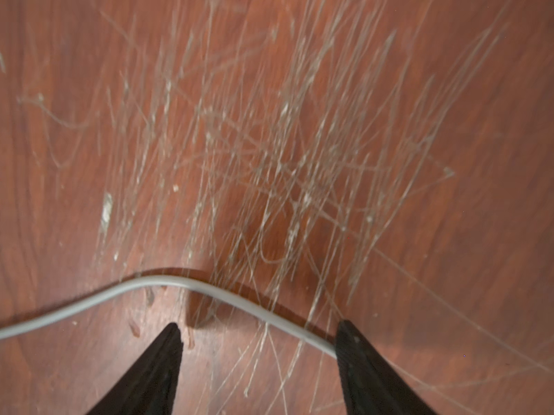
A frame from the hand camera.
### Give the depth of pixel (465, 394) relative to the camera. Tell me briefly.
Somewhere near 107 millimeters.

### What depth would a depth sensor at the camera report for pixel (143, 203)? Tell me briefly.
Looks like 90 millimeters.

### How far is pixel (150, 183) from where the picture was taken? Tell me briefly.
Pixel (150, 183) sits about 88 millimeters away.

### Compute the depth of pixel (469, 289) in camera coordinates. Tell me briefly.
It's roughly 97 millimeters from the lens.

